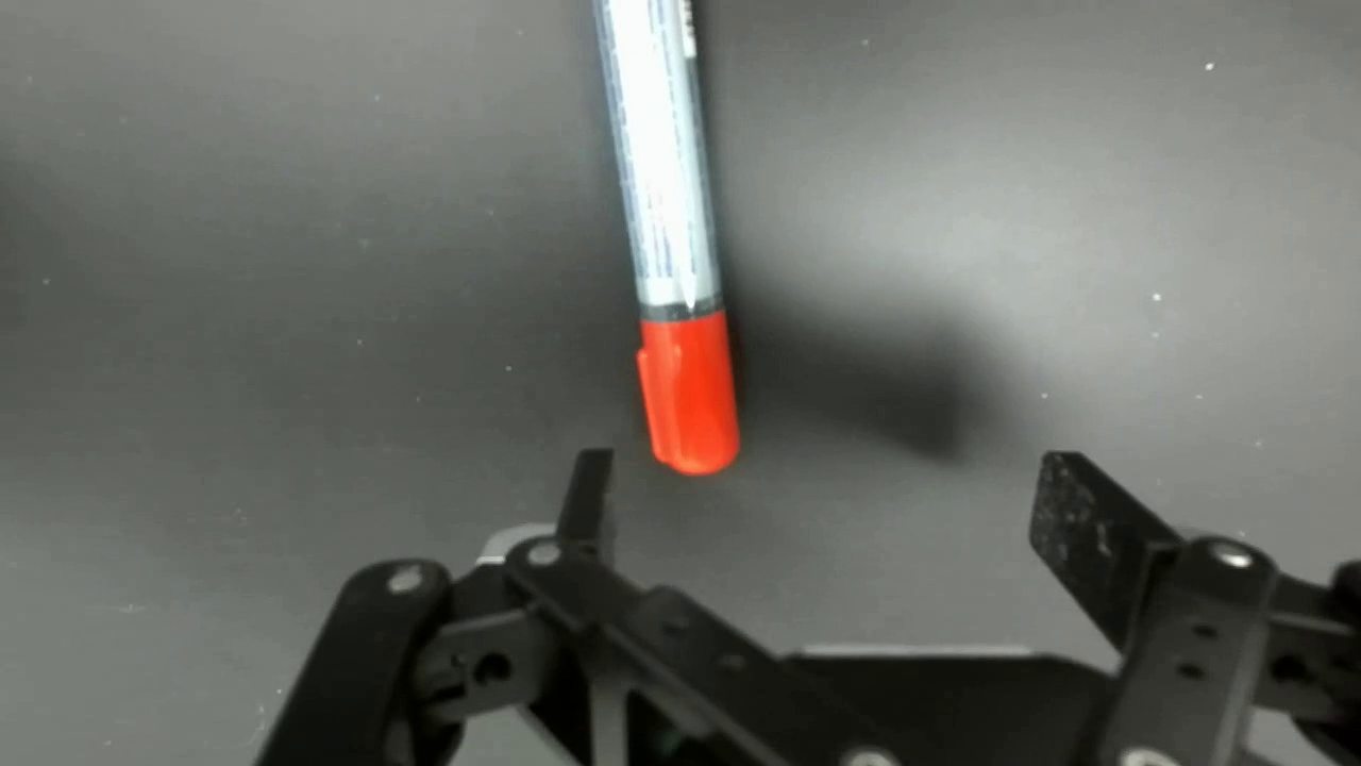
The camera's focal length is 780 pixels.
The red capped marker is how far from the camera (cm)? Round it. 14 centimetres
